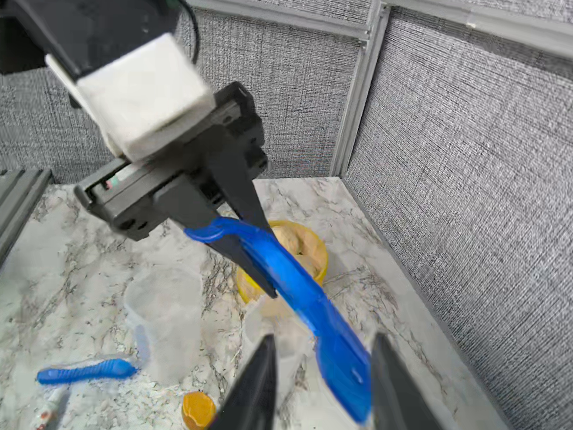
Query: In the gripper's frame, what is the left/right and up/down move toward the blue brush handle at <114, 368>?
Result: left: 280 millimetres, down: 284 millimetres
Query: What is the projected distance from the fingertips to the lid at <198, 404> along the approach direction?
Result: 100 millimetres
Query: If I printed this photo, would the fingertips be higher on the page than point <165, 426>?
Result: yes
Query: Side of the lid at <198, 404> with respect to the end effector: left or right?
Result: left
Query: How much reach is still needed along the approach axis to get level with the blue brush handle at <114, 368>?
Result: 178 millimetres
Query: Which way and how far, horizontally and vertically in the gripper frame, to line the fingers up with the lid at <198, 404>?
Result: left: 124 millimetres, down: 215 millimetres
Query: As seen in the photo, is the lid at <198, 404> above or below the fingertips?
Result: below
